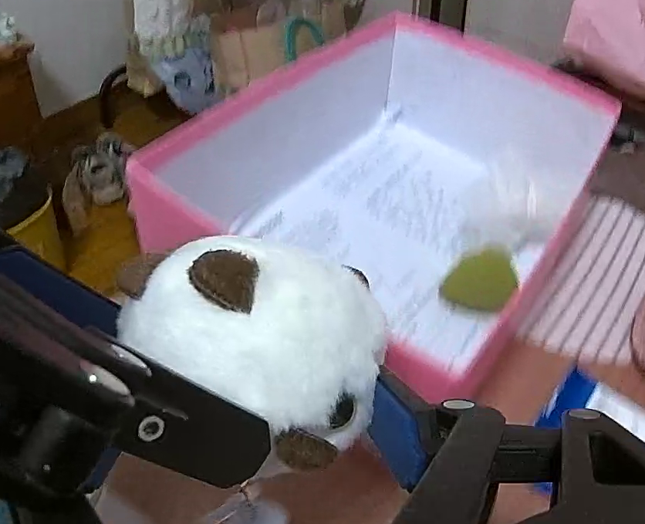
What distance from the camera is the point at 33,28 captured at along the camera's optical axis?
135.2 cm

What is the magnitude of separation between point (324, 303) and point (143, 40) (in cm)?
109.8

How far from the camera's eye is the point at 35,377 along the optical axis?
63 mm

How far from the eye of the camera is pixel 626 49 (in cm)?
82.0

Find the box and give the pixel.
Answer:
(485,356)

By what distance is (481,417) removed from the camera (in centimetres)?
9.9

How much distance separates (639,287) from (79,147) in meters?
1.506

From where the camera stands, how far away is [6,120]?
42.42 inches

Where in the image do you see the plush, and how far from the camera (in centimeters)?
(261, 322), 12.5 centimeters

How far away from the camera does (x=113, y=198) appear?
1.436 metres

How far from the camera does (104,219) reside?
1388mm

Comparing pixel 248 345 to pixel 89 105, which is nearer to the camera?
pixel 248 345

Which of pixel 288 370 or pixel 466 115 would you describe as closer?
pixel 288 370

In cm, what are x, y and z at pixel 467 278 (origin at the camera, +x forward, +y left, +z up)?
(36.3, -9.4, -1.0)

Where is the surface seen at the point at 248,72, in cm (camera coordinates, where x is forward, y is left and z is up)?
(120.5, 15.4, 41.2)

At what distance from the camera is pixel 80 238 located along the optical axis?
52.57 inches

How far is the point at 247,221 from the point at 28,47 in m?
0.927
